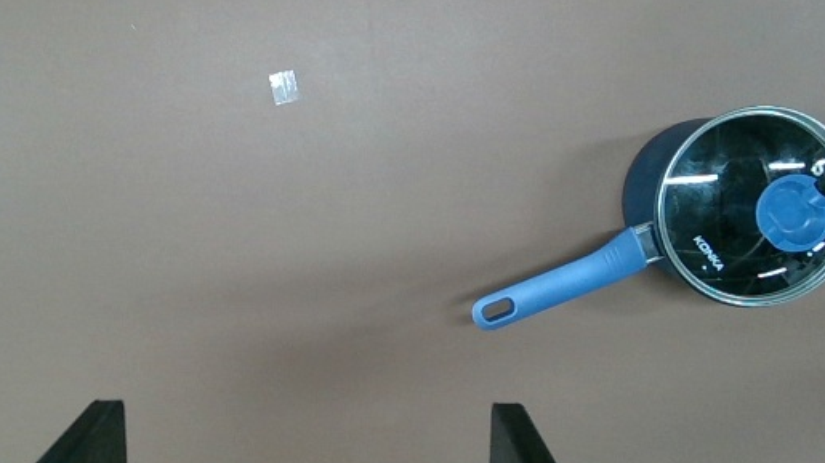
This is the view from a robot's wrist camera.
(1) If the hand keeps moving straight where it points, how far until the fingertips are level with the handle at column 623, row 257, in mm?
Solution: 360 millimeters forward.
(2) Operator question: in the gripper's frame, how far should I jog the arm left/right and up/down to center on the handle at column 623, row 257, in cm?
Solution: 24.3 centimeters to the right / 3.5 centimeters down.
